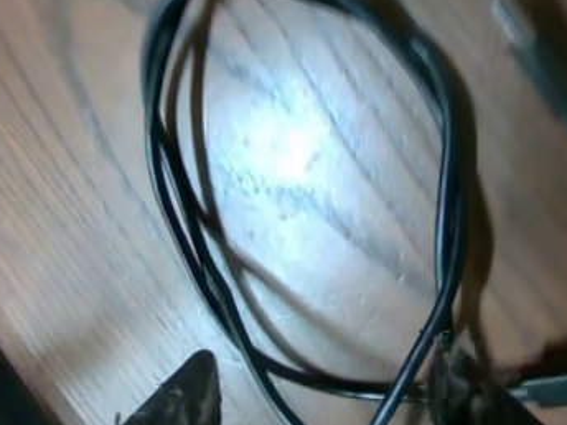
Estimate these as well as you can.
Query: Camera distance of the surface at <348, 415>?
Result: about 19.1 cm
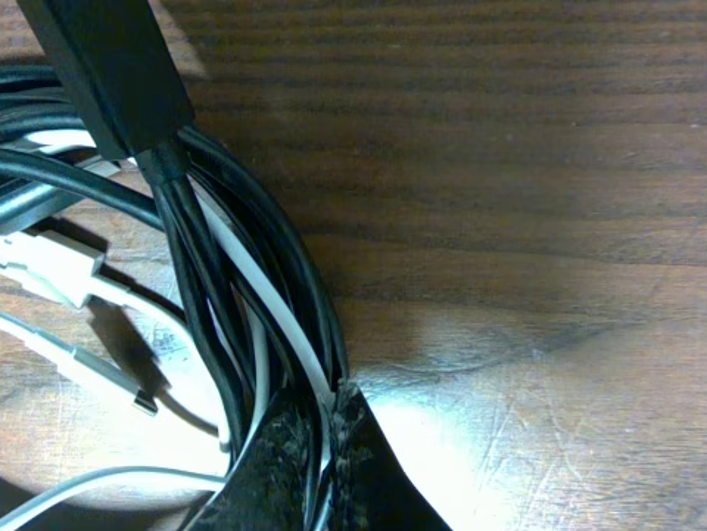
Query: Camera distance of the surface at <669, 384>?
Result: about 11.0 cm
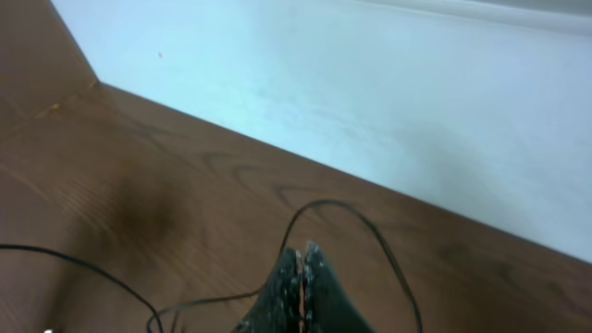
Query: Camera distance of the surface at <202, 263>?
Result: about 53.6 cm
